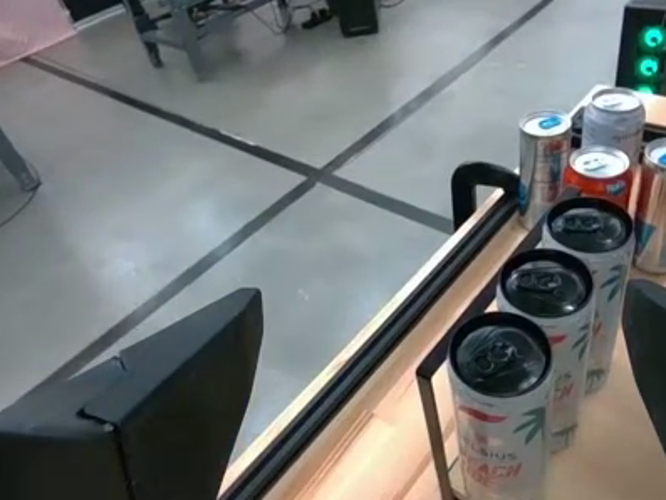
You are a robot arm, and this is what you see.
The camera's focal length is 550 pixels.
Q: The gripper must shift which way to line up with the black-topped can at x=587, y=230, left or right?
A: Right
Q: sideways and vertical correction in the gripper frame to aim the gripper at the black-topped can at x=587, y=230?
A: Right: 12.4 cm / down: 7.3 cm
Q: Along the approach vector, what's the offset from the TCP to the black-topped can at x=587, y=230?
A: Around 23.4 cm
